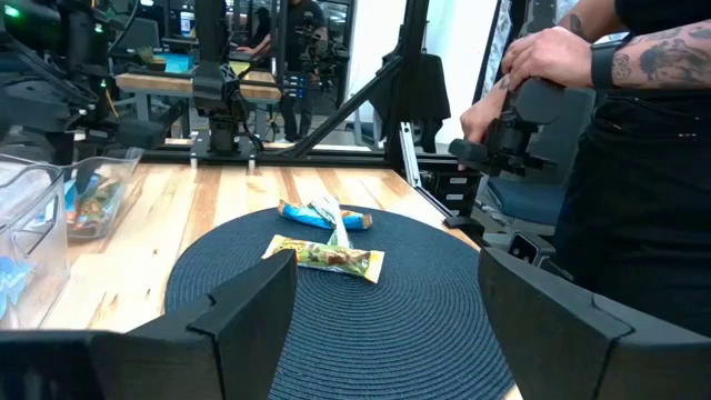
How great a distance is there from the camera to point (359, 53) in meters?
3.240

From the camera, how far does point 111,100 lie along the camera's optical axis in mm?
433

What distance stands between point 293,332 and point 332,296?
65 mm

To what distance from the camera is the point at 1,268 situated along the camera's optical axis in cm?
25.9

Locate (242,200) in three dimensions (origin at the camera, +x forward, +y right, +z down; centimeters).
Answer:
(56.8, -18.3, -0.5)

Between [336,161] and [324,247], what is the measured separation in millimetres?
396

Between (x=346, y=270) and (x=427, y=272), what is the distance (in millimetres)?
100

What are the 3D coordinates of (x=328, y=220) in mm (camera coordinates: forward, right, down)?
(502, -42, 24)

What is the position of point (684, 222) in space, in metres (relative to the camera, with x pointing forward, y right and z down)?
(0.422, 0.387, 0.023)

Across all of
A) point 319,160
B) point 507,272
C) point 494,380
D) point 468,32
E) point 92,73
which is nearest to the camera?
point 507,272

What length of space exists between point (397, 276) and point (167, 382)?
38.3 cm

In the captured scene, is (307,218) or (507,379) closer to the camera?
(507,379)

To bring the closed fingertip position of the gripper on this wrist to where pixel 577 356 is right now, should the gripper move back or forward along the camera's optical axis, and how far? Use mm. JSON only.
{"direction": "back", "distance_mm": 44}

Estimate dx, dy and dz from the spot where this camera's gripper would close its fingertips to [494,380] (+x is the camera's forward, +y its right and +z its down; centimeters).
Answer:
(18.5, 10.2, 12.7)

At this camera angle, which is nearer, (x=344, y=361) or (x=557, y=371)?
(x=557, y=371)

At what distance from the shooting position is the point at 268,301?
8.1 cm

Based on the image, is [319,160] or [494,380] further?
[319,160]

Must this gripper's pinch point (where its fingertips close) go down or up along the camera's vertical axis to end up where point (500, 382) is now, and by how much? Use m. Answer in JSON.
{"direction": "down", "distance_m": 0.128}

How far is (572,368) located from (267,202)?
0.537 meters

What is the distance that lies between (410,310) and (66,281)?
33.8cm

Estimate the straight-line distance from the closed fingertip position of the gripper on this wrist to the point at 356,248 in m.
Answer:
0.360

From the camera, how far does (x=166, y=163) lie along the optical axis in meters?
0.677

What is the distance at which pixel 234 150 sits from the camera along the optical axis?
0.720 meters

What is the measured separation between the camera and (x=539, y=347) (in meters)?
0.077

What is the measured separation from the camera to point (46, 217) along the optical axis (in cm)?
29.6

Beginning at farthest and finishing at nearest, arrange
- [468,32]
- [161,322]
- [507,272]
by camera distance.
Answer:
[468,32]
[507,272]
[161,322]

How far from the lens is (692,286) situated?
0.430 meters
